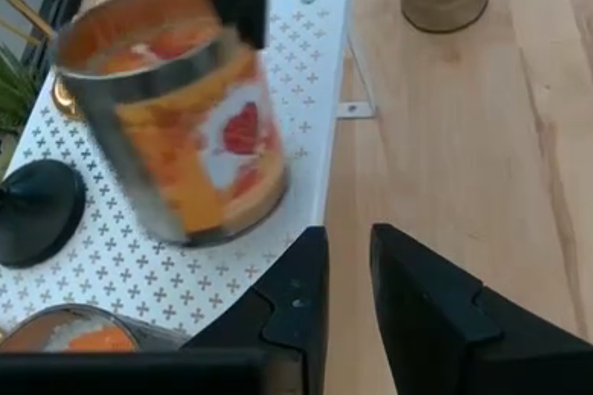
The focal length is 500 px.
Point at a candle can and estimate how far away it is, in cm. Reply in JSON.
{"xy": [160, 69], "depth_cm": 16.9}
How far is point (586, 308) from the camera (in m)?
0.31
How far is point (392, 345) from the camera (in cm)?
8.9
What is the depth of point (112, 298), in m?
0.26
